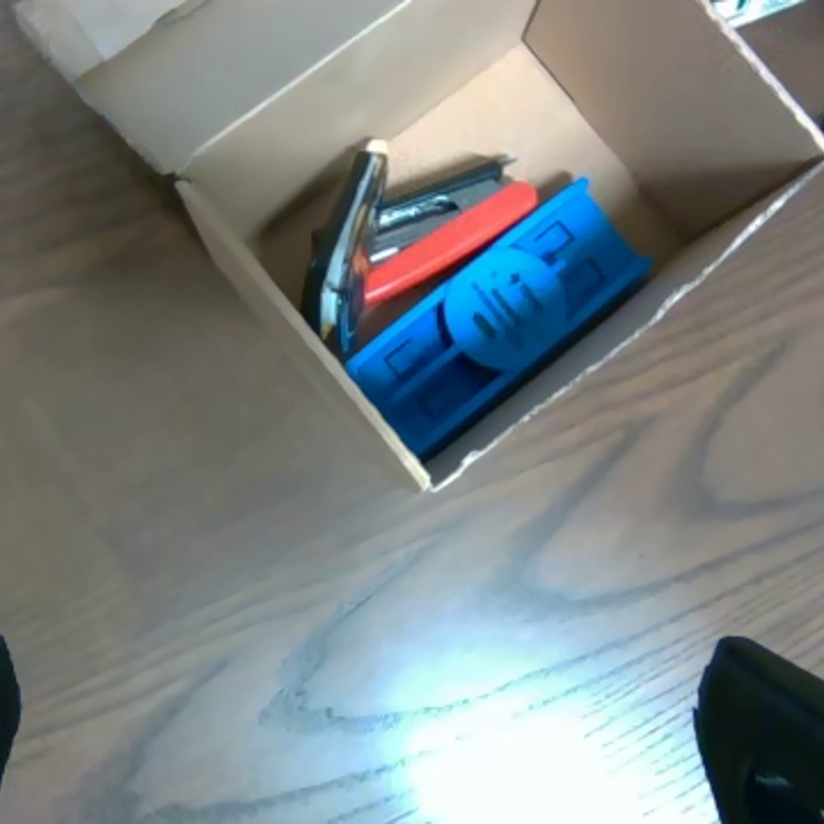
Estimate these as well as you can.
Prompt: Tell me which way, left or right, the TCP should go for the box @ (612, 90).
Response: right

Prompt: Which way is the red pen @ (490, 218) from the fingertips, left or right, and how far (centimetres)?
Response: 6.2 to the right

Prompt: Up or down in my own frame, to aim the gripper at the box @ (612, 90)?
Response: up

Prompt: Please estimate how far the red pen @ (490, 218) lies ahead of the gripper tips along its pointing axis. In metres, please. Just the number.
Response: 0.265

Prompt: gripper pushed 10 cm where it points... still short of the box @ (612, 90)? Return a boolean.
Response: true

